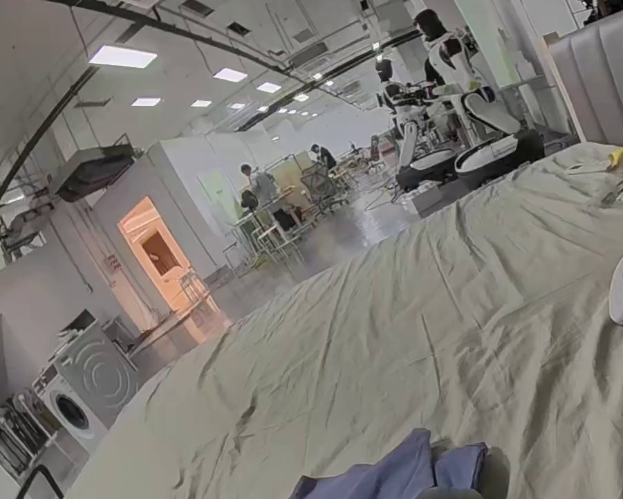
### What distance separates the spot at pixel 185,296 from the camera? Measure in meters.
7.63

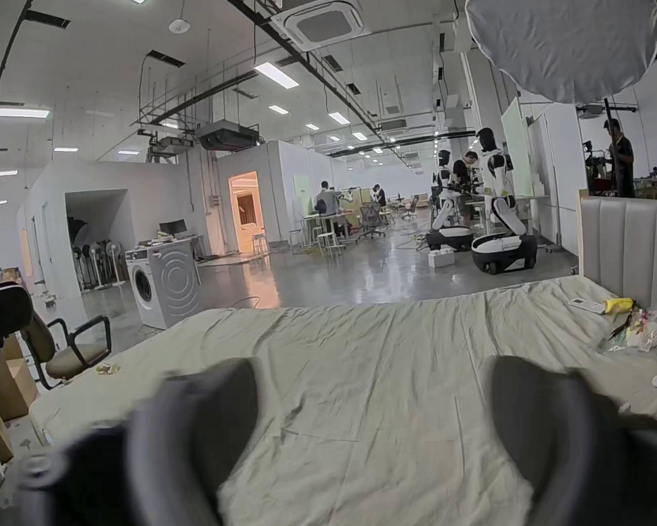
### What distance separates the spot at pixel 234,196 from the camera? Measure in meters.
7.77

